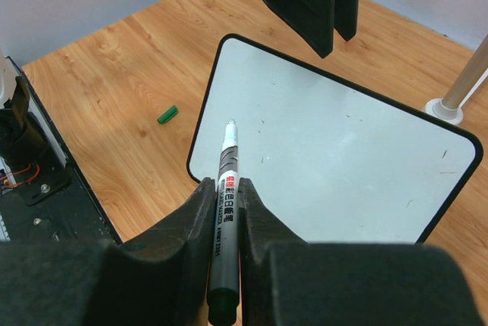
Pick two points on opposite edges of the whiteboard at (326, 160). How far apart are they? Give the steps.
True span ≈ 29.3 cm
Endpoints: (202, 108), (445, 210)
Span in the image = √((445 - 202)² + (210 - 108)²) = 264 px
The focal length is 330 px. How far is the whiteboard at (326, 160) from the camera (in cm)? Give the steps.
Depth = focal length × true span / span in the image = 330 × 29.3 / 264 = 36.6 cm
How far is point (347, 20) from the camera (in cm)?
34.0
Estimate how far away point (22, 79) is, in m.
0.461
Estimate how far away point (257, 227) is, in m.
0.088
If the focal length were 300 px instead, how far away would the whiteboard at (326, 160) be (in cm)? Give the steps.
Depth = focal length × true span / span in the image = 300 × 29.3 / 264 = 33.3 cm
